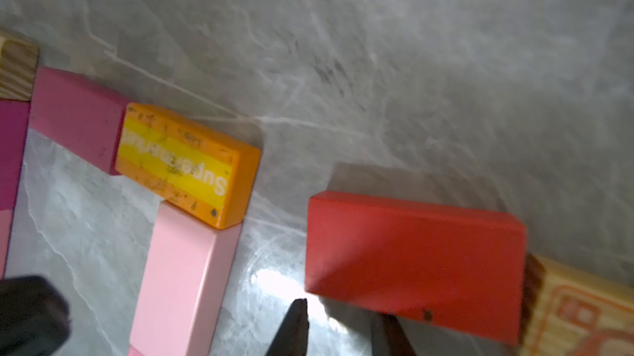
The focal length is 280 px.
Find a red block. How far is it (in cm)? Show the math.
Location: (428, 263)
Endpoints: (306, 253), (522, 280)
Size in pixels = √((522 − 306)² + (280 − 253)²) = 218 px
True size ≈ 6.0 cm
Depth = focal length × true size ÷ size in pixels = 280 × 6.0 ÷ 218 = 7.7 cm
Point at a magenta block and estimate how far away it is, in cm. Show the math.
Location: (76, 110)
Endpoints: (65, 147), (96, 83)
Size in pixels = √((96 − 65)² + (147 − 83)²) = 71 px
True size ≈ 3.0 cm
Depth = focal length × true size ÷ size in pixels = 280 × 3.0 ÷ 71 = 11.8 cm
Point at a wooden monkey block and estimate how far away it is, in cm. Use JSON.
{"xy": [189, 162], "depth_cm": 10.6}
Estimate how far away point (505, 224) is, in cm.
7.3
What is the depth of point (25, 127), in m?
0.160
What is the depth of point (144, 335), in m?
0.115
